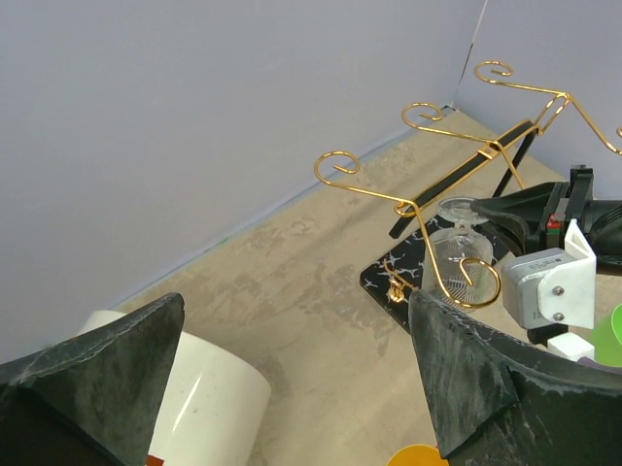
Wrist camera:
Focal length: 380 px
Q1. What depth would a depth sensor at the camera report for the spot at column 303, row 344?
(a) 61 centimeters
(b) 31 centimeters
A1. (a) 61 centimeters

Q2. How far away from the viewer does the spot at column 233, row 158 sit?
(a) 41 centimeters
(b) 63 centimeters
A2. (b) 63 centimeters

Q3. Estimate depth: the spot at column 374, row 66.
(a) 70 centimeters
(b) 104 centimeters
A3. (a) 70 centimeters

